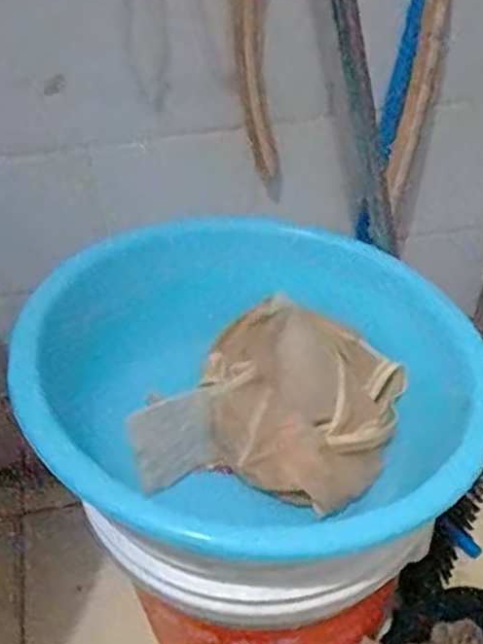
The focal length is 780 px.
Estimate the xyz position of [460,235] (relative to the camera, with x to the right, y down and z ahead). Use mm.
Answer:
(248, -96, 890)

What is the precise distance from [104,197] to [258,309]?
20.6 cm

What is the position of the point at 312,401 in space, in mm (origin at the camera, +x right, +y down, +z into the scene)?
(57, 64, 618)

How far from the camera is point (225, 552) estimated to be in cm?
50.8

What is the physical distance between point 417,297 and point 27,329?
328mm

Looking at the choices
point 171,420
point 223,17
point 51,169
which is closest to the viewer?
point 171,420

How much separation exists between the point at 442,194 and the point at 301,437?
15.22 inches

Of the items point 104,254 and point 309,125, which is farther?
point 309,125

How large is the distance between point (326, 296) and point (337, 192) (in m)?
0.153

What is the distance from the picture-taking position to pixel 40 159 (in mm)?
711

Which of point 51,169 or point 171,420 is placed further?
point 51,169

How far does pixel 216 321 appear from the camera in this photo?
681 mm

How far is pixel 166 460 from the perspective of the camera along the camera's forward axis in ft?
1.920

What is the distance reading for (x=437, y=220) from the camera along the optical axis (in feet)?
2.867

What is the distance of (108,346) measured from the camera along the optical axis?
0.612 m

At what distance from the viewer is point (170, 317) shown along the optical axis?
656 mm

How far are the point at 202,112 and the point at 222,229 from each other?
0.396 ft

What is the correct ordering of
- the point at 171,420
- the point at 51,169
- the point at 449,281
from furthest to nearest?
the point at 449,281
the point at 51,169
the point at 171,420

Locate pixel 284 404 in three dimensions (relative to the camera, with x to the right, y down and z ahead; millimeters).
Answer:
(34, 64, 601)

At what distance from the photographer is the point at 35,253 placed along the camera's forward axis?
2.771ft

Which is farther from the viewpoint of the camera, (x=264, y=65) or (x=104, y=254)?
(x=264, y=65)

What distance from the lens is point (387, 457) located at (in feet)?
2.010

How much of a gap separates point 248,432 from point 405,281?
20.4 centimetres
